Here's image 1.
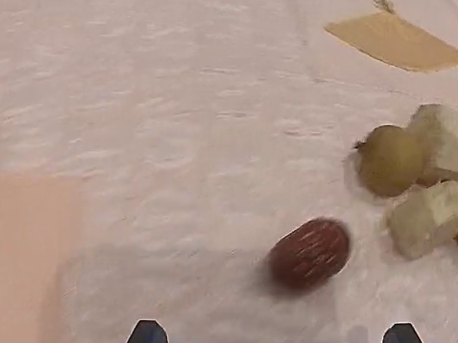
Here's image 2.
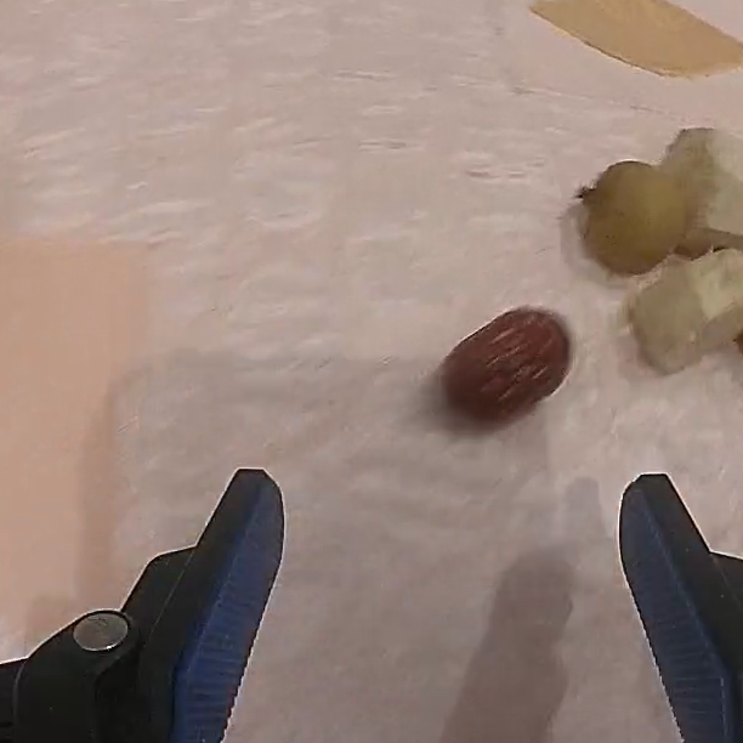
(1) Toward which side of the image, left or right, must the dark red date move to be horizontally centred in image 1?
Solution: left
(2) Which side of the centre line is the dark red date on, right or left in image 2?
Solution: right
